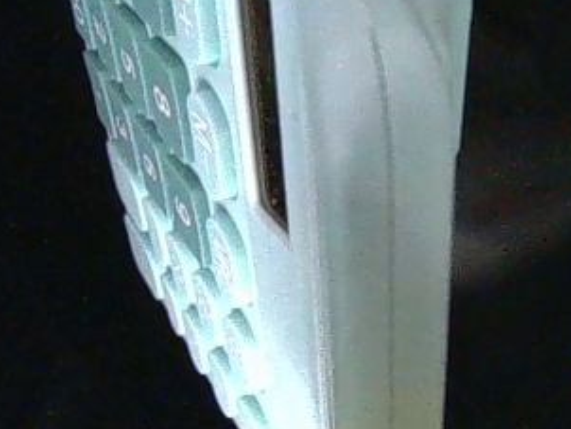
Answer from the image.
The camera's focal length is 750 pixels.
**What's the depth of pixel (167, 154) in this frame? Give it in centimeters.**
14.6 cm

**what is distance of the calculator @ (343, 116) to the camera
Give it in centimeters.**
6.0 cm

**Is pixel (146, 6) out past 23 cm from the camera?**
no

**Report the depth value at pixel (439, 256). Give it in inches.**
2.4 in

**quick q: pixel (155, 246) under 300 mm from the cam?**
yes

